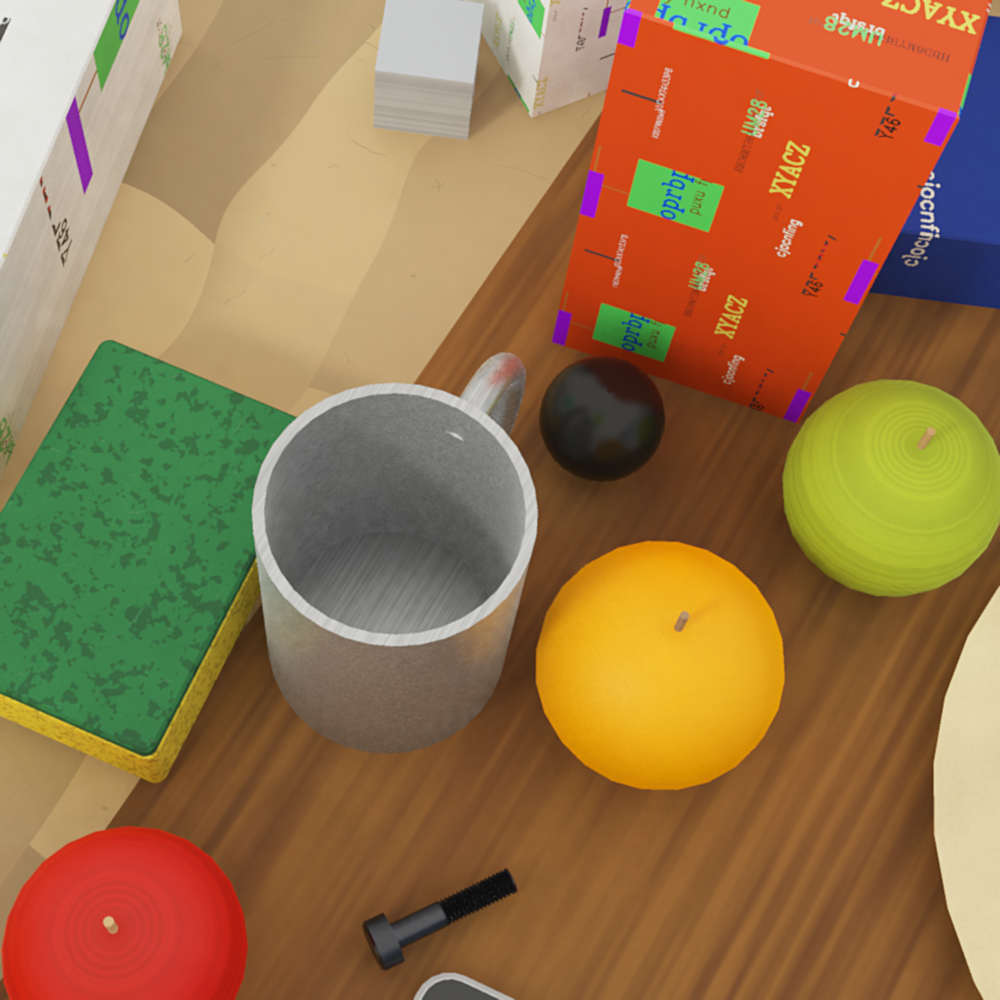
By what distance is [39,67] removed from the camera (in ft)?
1.797

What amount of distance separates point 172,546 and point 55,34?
16.1 cm

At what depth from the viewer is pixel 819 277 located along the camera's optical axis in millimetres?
524

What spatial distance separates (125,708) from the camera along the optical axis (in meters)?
0.511

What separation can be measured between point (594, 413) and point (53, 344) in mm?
178

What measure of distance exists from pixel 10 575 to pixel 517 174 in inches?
8.95

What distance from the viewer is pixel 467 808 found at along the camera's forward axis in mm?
545

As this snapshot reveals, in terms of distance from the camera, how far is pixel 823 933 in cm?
53.8

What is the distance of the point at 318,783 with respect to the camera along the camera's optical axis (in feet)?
1.786

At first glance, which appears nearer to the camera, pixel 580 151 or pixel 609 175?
pixel 609 175

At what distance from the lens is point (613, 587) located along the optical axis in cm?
51.0

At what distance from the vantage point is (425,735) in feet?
1.766

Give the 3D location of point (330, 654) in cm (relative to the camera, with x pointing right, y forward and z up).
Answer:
(-4.4, 47.4, -4.0)

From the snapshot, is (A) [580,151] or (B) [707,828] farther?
(A) [580,151]

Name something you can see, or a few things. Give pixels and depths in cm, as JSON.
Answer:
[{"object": "ball", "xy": [602, 418], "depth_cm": 55.7}, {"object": "sponge", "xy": [131, 558], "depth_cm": 52.9}]

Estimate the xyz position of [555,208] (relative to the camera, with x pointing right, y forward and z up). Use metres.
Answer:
(0.019, 0.629, 0.100)

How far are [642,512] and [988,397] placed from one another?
0.417 ft

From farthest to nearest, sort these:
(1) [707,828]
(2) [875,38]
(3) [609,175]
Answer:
(1) [707,828]
(3) [609,175]
(2) [875,38]
